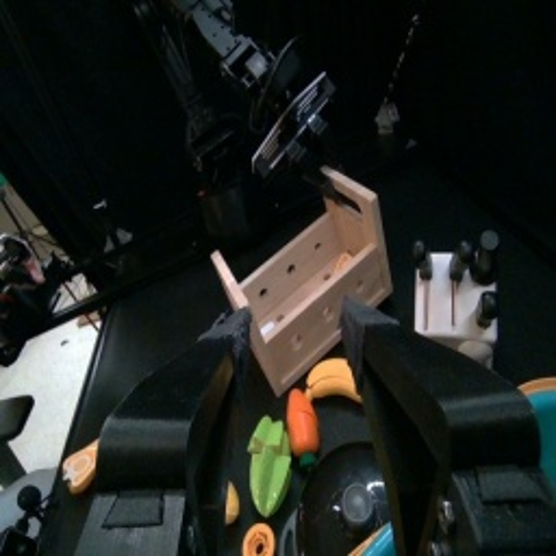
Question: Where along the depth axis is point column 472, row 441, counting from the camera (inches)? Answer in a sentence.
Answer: It's about 2.8 in away.

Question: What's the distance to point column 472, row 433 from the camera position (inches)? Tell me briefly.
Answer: Close to 2.8 in.

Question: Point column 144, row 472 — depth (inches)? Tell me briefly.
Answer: Roughly 2.7 in from the viewpoint.

